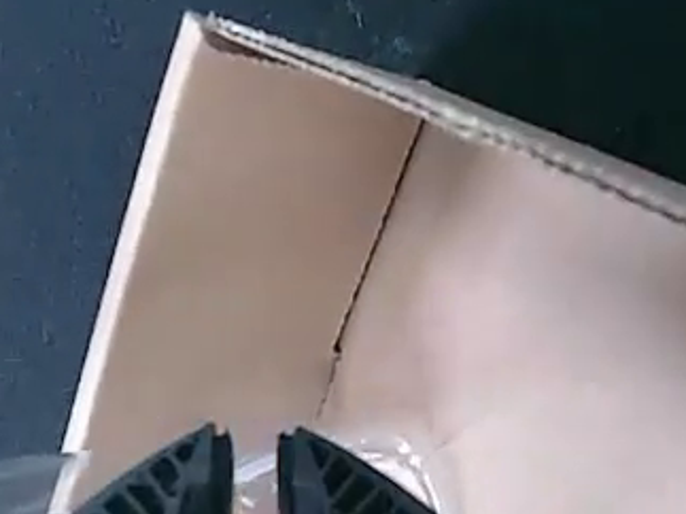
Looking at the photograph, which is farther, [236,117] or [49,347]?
[49,347]

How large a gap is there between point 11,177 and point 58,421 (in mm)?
65

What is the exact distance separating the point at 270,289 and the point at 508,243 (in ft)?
0.128

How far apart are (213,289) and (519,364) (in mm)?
49

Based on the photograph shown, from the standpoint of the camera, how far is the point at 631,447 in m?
0.139

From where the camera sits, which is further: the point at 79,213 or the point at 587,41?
the point at 79,213

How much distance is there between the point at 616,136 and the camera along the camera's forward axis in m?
0.141

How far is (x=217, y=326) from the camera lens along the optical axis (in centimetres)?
15.7

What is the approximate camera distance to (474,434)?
6.22 inches

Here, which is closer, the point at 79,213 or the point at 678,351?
the point at 678,351

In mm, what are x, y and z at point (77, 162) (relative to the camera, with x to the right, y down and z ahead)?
(-63, -22, 232)

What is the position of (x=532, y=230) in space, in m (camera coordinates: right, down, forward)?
(0.029, -0.004, 0.149)

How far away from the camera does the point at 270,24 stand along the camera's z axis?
18.6cm

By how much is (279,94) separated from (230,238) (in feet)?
0.077

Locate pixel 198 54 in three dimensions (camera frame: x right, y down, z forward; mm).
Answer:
(-19, -26, 128)

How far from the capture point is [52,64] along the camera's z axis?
0.237 metres

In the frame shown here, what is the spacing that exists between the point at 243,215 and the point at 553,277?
1.88 inches

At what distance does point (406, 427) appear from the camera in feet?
0.550

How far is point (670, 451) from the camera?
5.33 inches

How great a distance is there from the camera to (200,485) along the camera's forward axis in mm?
117
